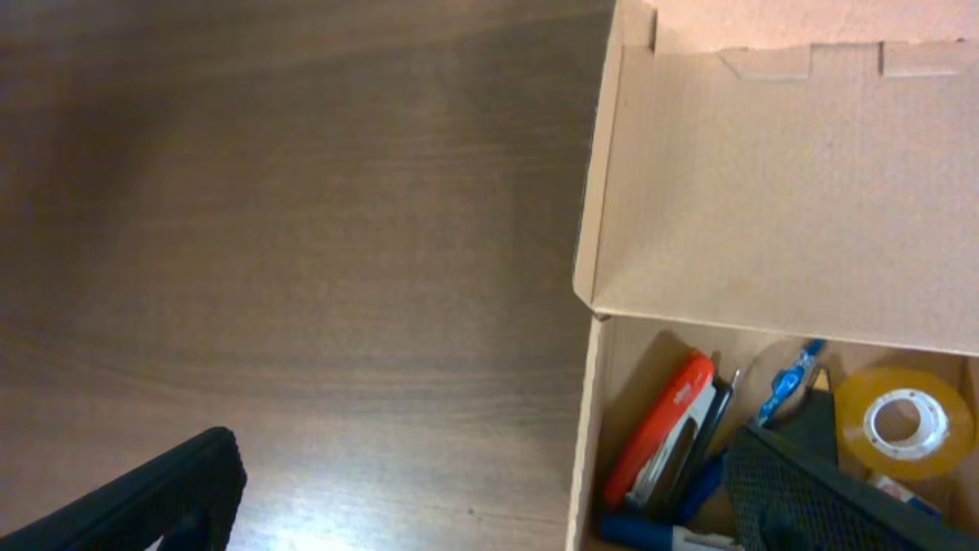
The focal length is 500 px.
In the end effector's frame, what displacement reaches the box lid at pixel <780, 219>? 0.122 metres to the right, 0.003 metres up, 0.125 metres forward
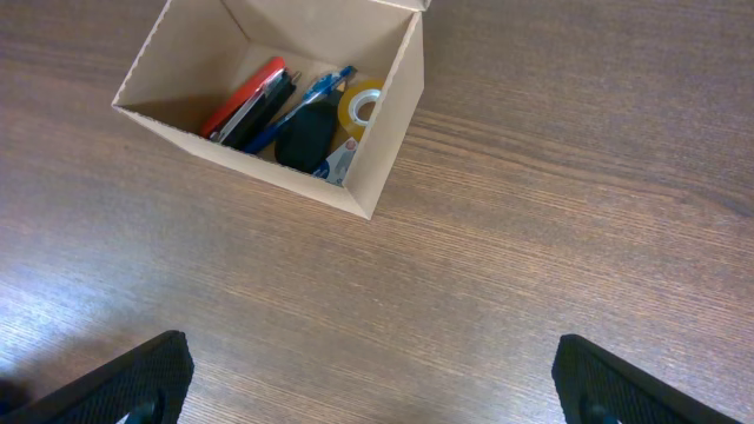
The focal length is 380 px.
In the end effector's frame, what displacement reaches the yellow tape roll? 0.012 metres to the left, 0.024 metres up, 0.281 metres forward
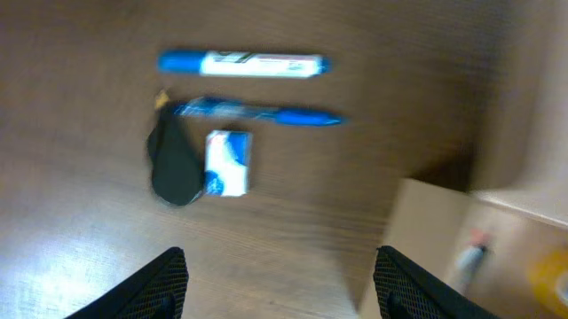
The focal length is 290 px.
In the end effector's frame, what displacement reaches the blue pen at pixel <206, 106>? 0.068 metres to the left, 0.004 metres up, 0.175 metres forward
